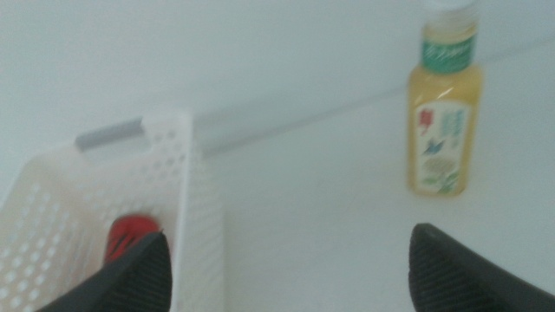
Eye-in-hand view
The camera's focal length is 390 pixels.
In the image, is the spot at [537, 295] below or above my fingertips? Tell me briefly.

The spot at [537, 295] appears below the fingertips in the image.

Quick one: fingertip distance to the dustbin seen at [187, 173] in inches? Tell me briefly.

That's about 9.1 in.

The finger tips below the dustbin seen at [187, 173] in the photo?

Yes.

